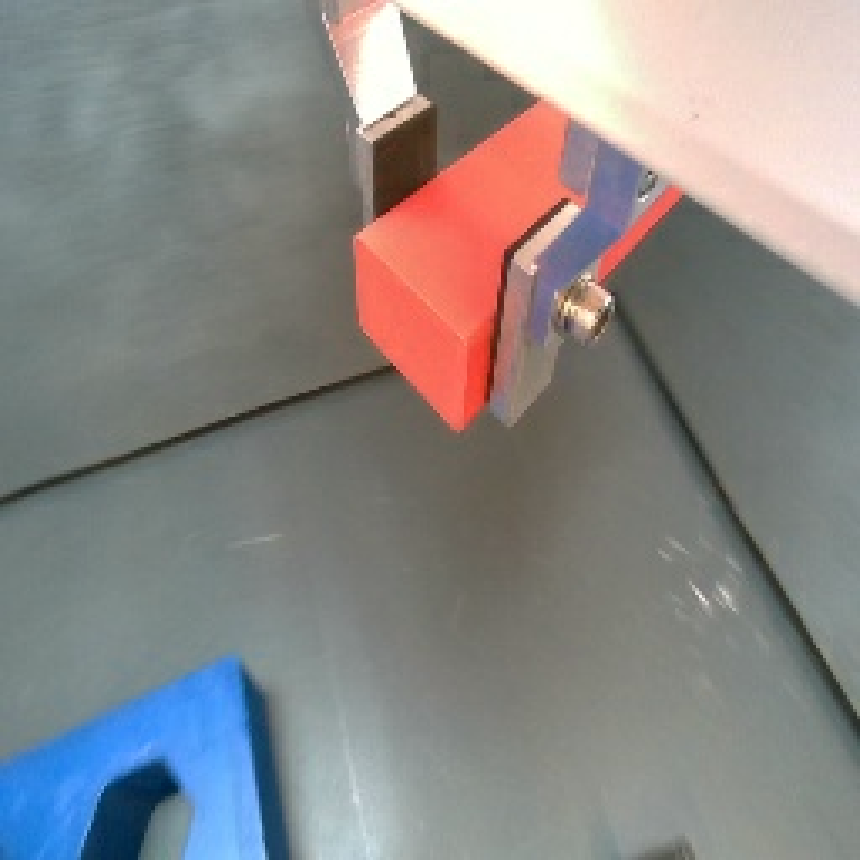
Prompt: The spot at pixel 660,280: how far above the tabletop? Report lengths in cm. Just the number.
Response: 2.8

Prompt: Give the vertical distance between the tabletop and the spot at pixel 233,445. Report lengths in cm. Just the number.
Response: 0.0

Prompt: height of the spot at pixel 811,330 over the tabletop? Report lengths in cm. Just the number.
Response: 6.4

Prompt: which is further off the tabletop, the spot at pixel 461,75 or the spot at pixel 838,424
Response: spot at pixel 461,75

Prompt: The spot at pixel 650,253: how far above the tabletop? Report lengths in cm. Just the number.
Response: 3.1

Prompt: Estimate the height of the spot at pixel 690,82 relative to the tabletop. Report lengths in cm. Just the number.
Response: 25.2

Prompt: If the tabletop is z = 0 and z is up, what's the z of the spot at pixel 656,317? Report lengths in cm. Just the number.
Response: 1.9

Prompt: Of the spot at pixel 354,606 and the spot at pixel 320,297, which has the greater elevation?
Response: spot at pixel 320,297

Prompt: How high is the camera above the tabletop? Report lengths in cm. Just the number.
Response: 28.6

